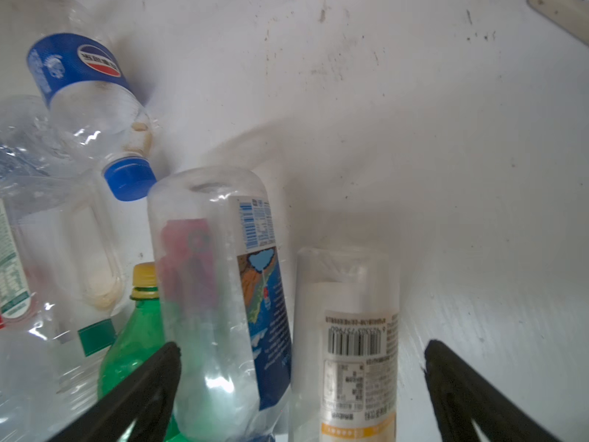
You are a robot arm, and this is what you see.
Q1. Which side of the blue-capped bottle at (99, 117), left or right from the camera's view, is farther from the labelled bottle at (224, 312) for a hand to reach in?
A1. Left.

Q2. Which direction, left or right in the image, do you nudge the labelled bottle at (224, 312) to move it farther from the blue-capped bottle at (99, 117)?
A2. Right.

